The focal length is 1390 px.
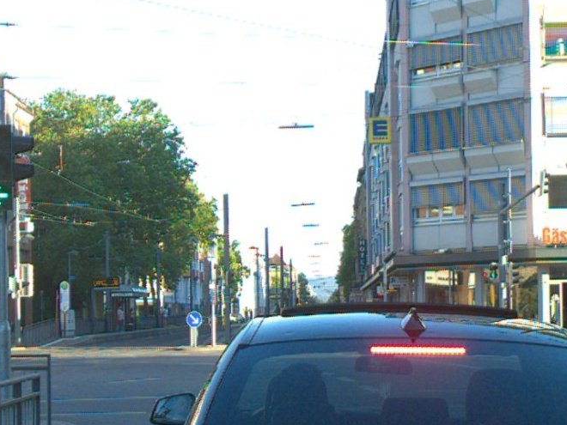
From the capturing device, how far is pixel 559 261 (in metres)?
57.0

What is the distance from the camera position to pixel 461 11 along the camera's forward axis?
196 feet

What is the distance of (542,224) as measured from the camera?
186 feet

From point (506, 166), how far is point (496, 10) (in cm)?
619

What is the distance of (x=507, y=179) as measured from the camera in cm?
5762

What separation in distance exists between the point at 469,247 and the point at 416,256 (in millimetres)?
2507

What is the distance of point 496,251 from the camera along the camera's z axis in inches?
2252

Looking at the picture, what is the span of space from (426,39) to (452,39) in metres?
1.28

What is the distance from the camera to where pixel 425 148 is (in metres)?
60.9

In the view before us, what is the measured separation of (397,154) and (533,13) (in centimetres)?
1623

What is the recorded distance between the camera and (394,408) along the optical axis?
3453mm

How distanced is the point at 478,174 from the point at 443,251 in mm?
3524

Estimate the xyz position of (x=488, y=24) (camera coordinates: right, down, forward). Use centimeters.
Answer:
(856, -746, 5854)

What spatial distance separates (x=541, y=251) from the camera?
55886mm

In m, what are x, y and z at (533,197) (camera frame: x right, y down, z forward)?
(10.13, -0.57, 56.45)

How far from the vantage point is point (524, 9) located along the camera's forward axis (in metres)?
57.2

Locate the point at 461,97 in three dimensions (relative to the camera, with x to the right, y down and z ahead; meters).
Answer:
(7.58, -4.64, 59.46)
